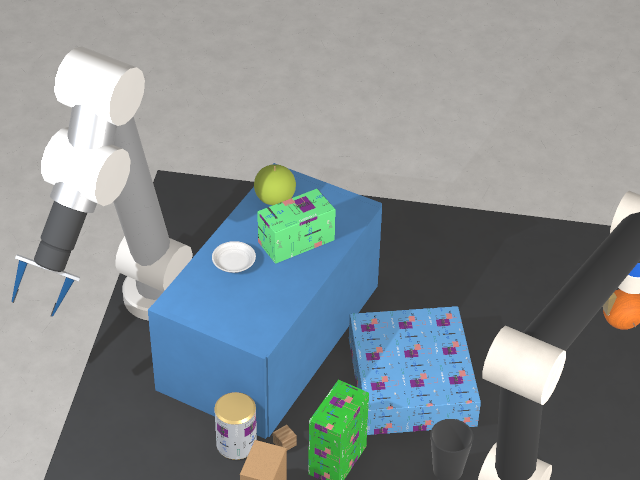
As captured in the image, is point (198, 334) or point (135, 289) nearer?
point (198, 334)

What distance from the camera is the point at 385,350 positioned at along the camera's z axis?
2.88 metres

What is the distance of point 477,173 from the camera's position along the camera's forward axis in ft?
15.58

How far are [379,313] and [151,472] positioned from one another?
539 mm

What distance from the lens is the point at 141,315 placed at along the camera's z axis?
301.6 cm

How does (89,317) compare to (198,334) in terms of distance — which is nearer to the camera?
(198,334)

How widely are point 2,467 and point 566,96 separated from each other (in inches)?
88.14

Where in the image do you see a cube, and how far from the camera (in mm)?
(285,437), 2780 mm

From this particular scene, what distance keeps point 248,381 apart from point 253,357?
0.237 ft

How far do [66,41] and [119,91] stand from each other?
9.075ft

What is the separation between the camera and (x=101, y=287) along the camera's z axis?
4376 millimetres

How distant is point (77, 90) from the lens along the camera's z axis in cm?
253.5

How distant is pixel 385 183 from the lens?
15.454 feet

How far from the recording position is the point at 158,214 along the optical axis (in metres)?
2.86

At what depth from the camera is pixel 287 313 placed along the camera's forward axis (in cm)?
274.0

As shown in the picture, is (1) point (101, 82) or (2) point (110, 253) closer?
(1) point (101, 82)

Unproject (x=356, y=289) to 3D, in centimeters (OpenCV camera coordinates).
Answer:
(7.1, 9.7, 298.3)

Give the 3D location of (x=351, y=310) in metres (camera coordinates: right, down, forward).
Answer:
(0.062, 0.139, 3.001)
